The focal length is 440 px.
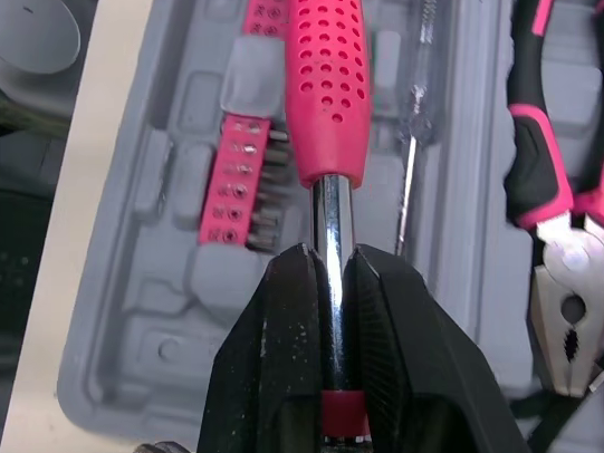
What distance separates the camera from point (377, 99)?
0.164 m

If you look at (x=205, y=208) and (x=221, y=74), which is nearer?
(x=205, y=208)

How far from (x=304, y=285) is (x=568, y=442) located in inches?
4.99

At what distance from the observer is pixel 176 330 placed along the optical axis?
14.9 centimetres

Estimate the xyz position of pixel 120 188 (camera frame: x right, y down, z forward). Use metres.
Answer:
(-0.062, -0.013, 0.148)

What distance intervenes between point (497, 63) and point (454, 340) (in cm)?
13.2

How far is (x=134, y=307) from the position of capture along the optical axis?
0.150 m

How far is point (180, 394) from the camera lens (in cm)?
14.3

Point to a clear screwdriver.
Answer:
(420, 98)

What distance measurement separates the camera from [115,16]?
0.180 meters

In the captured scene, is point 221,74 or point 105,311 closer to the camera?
point 105,311

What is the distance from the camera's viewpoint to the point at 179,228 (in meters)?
0.152

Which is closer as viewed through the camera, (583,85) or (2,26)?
(583,85)

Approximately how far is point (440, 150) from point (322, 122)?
0.063m

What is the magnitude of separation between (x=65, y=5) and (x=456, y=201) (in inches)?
10.22

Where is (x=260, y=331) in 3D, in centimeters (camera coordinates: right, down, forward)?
(-0.6, 1.6, 6.6)

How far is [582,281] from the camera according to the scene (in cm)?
14.6

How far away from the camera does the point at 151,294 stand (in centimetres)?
15.0
